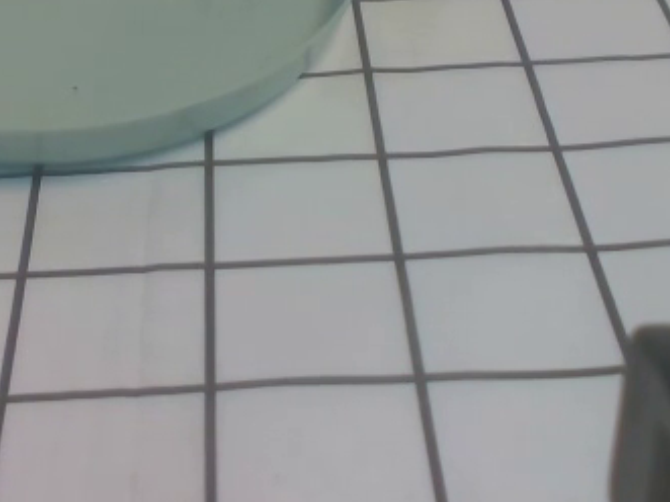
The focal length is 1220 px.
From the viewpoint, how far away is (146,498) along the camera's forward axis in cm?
27.6

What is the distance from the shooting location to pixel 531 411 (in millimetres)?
296

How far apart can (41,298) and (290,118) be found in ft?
0.325

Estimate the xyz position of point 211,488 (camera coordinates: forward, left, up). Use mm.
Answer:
(279, 28, -54)

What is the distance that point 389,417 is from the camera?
11.57 inches

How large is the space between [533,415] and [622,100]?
128 millimetres

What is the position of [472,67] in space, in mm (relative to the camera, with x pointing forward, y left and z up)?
(393, -44, 59)

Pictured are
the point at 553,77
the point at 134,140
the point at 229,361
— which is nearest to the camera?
the point at 229,361

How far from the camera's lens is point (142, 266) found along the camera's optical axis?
1.074 feet

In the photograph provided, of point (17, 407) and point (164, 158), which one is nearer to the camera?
point (17, 407)

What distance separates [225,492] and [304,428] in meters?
0.025

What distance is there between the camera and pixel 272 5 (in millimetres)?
411

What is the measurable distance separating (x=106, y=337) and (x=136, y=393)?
2.0 centimetres

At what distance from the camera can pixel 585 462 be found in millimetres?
287

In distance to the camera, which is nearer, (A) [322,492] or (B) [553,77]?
(A) [322,492]

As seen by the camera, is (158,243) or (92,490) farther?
(158,243)

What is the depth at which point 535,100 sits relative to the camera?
1.250 feet

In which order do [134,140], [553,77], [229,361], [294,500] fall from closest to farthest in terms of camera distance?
[294,500], [229,361], [134,140], [553,77]

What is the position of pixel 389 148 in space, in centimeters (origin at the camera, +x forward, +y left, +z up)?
(36.3, -1.6, 3.0)

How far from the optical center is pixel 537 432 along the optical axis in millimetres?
292

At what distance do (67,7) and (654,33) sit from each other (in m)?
0.195

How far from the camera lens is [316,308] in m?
0.318

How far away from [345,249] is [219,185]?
0.145ft
